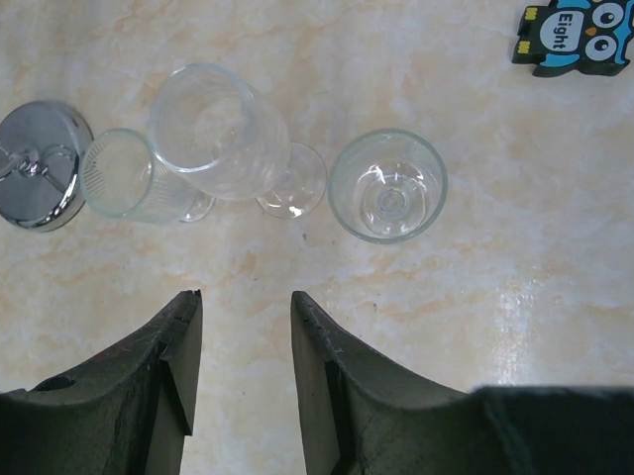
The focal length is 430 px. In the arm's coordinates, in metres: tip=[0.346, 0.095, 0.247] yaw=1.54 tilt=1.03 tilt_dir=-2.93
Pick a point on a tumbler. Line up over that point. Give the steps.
Tumbler: pixel (138, 180)
Spot straight below the gripper: (344, 294)
Gap right in the picture ≈ -0.129 m
Gap up in the picture ≈ 0.081 m
Picture right, in the arm's axes = (cos(yaw), sin(yaw)) = (cos(1.54), sin(1.54)) = (0.031, 1.000)
Picture up, in the arm's axes = (-sin(yaw), cos(yaw)) = (-1.000, 0.031)
Move = gap right × picture right + gap up × picture up = -0.129 × (0.031, 1.000) + 0.081 × (-1.000, 0.031) = (-0.085, -0.126) m
Target = tip + move = (0.346, 0.095) + (-0.085, -0.126) = (0.261, -0.031) m
Length of the move = √((-0.085)² + (-0.126)²) = 0.152 m
Lined up already (within 0.02 m)? 0.152 ≥ 0.02, so no
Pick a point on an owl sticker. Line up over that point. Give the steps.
Owl sticker: pixel (575, 34)
Spot straight below the gripper: (344, 294)
Gap right in the picture ≈ 0.170 m
Gap up in the picture ≈ 0.185 m
Picture right, in the arm's axes = (cos(yaw), sin(yaw)) = (cos(1.54), sin(1.54)) = (0.031, 1.000)
Picture up, in the arm's axes = (-sin(yaw), cos(yaw)) = (-1.000, 0.031)
Move = gap right × picture right + gap up × picture up = 0.170 × (0.031, 1.000) + 0.185 × (-1.000, 0.031) = (-0.180, 0.176) m
Target = tip + move = (0.346, 0.095) + (-0.180, 0.176) = (0.166, 0.271) m
Length of the move = √((-0.180)² + 0.176²) = 0.252 m
Lined up already (within 0.02 m)? 0.252 ≥ 0.02, so no
